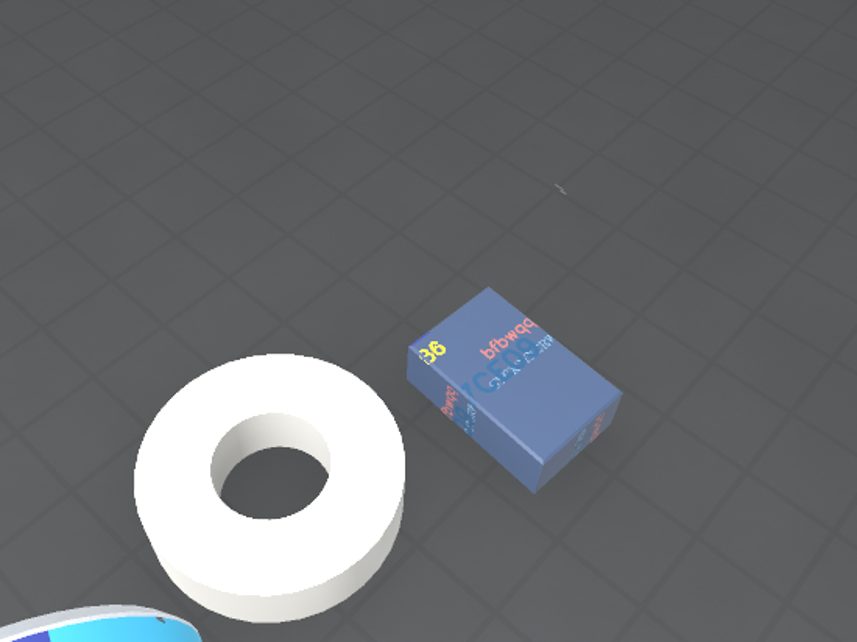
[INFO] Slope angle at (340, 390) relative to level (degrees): 0
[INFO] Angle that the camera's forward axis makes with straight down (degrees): 37
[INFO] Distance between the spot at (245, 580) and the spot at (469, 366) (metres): 0.086
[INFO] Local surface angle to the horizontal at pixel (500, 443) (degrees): 90
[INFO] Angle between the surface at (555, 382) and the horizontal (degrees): 0
